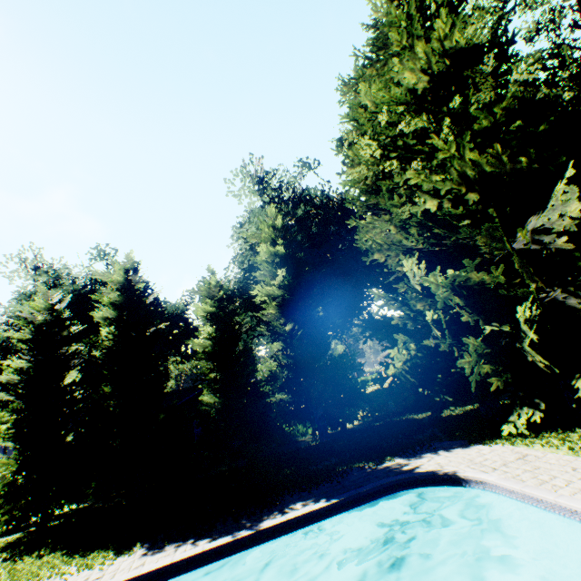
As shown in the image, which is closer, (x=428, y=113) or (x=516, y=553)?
(x=516, y=553)

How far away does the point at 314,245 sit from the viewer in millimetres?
32875

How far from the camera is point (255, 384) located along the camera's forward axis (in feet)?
85.4

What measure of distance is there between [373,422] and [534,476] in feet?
42.6

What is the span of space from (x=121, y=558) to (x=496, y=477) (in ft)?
37.9

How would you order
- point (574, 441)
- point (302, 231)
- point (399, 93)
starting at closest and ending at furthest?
point (574, 441) < point (399, 93) < point (302, 231)

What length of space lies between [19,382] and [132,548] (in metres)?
11.6

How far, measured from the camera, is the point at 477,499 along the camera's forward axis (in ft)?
29.0

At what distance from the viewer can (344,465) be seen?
12.8m

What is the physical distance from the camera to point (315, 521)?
29.9 feet

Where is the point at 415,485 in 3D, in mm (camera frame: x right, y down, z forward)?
(4233, 6604, 9852)

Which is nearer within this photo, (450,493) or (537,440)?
(450,493)

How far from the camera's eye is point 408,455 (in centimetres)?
1211

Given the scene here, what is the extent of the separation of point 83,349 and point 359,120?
22.0 meters

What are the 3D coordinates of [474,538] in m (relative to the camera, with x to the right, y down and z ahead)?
(5.62, 7.59, 8.88)

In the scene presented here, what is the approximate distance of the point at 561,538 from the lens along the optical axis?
22.3ft

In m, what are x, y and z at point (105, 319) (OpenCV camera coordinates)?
(-10.77, 1.67, 16.94)

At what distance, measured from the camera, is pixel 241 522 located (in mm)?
9547

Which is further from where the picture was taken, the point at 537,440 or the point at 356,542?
the point at 537,440

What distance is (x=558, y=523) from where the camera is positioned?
680cm

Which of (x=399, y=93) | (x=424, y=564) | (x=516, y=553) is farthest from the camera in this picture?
(x=399, y=93)

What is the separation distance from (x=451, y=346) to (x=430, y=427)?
4952mm

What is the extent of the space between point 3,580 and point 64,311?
39.5 ft
